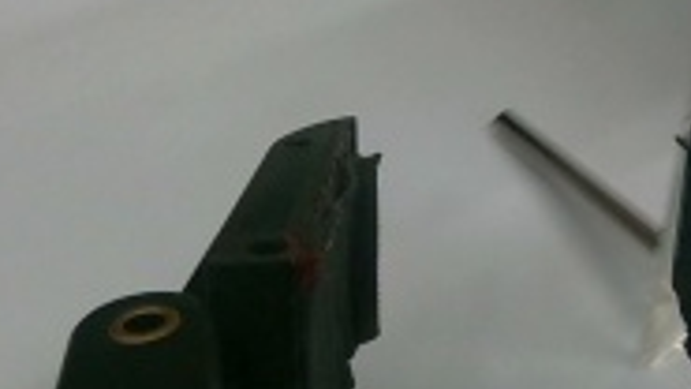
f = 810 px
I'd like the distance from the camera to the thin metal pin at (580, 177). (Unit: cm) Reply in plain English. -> Roughly 19.1 cm from the viewpoint.
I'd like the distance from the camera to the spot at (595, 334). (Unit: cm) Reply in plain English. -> Roughly 16.8 cm from the viewpoint.
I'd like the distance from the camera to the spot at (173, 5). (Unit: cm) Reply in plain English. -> Roughly 23.3 cm from the viewpoint.
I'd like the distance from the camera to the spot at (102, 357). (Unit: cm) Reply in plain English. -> Roughly 6.8 cm from the viewpoint.
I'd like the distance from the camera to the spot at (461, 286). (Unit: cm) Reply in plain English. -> Roughly 17.7 cm from the viewpoint.
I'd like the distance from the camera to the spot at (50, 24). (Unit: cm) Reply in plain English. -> Roughly 23.0 cm from the viewpoint.
